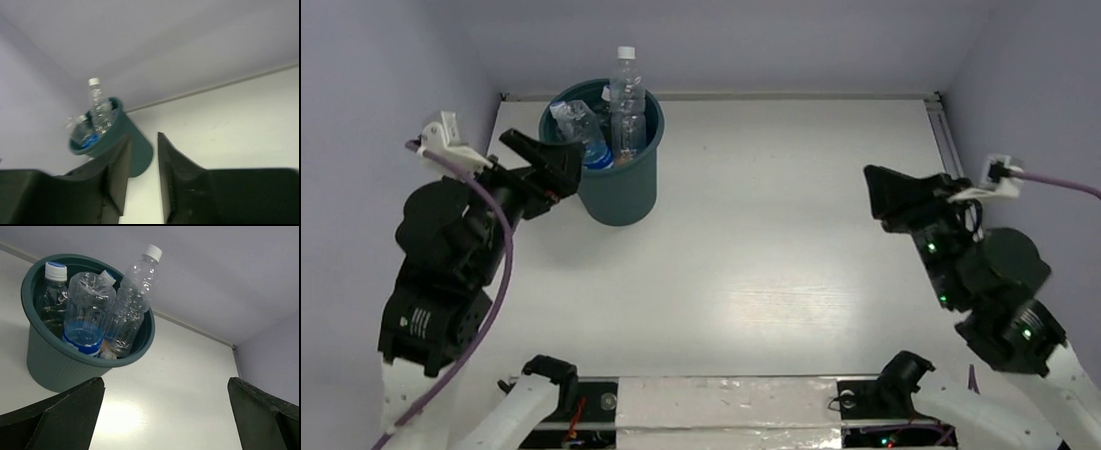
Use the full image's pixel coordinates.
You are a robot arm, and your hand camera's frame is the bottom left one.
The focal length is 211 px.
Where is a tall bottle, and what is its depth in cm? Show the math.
Position in the image: (134, 295)
Edge pixels: (113, 352), (154, 245)
Size in the image = √((154 - 113)² + (352 - 245)²) = 115 px
Actual size ≈ 20.6 cm
Depth = focal length · actual size / size in the image = 211 · 20.6 / 115 = 37.8 cm
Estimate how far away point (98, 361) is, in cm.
32.8
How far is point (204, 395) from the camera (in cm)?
79.7
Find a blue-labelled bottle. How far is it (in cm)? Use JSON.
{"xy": [86, 306], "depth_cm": 31.9}
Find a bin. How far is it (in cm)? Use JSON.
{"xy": [51, 365], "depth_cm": 37.0}
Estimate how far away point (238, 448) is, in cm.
78.8
